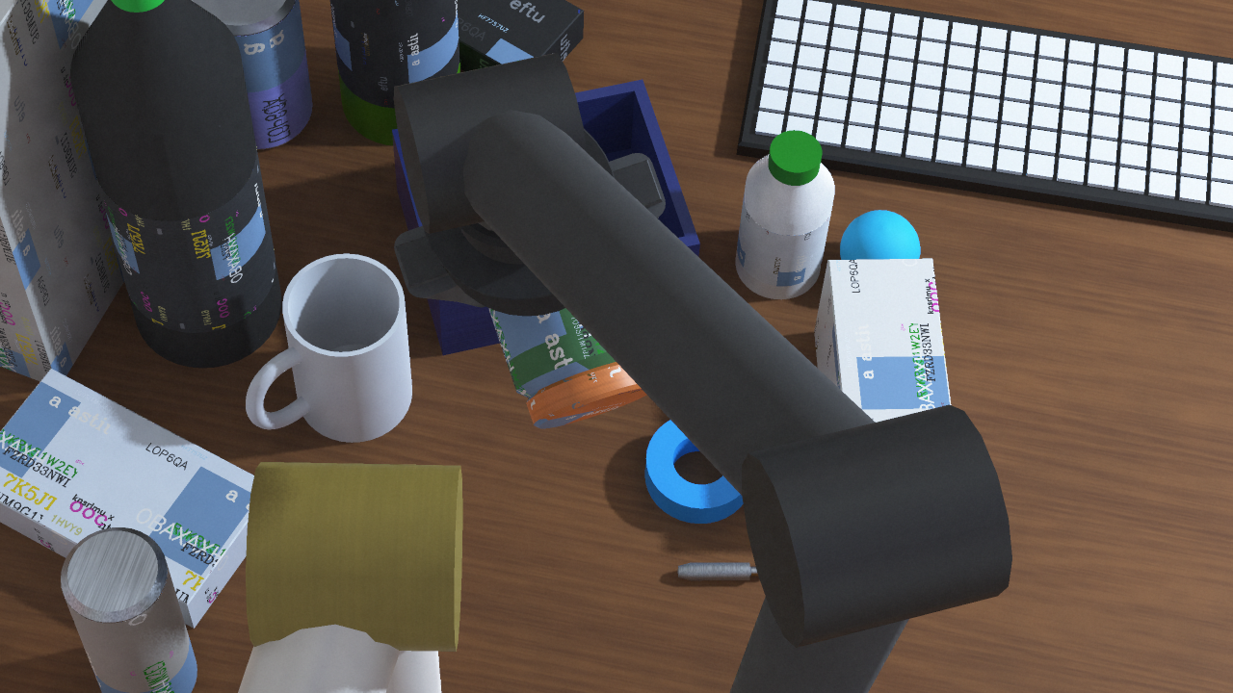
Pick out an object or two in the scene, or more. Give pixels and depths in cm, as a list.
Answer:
- can [128, 613]: 118.3 cm
- plug [717, 571]: 134.1 cm

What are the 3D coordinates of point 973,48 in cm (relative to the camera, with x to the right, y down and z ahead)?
(22.9, -19.2, 153.1)

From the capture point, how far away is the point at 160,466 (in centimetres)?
134.0

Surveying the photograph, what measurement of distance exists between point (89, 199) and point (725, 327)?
0.711m

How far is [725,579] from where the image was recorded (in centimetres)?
134.3

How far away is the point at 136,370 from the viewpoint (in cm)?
140.8

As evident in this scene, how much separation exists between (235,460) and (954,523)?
79.6cm

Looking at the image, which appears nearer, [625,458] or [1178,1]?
[625,458]

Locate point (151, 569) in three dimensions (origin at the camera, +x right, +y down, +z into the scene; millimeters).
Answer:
(-233, 112, 1194)

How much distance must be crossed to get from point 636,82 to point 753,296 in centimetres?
14.9

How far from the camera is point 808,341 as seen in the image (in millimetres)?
1433

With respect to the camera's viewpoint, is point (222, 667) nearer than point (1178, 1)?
Yes

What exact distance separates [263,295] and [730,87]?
343mm

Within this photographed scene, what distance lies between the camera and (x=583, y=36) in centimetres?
154.4

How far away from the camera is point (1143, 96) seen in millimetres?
1518

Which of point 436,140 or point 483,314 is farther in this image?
point 483,314

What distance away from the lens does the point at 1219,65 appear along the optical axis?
5.018 ft

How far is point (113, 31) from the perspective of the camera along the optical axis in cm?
118.7
